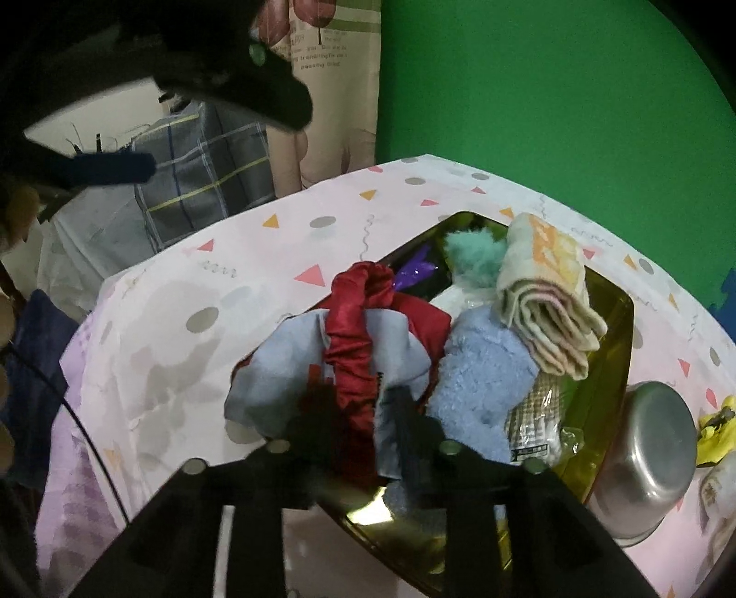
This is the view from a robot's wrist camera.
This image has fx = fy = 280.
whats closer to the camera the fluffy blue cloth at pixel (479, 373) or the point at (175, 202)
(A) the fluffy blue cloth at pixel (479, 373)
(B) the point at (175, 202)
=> A
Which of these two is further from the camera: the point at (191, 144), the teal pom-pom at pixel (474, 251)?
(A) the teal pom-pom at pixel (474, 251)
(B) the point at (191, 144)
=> B
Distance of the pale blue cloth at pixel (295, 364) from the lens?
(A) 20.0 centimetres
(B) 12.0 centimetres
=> B
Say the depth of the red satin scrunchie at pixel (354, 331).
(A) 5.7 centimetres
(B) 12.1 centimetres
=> B
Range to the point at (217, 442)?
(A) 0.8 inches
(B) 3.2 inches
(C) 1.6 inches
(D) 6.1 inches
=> D
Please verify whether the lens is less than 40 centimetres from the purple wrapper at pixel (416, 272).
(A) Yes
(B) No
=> A
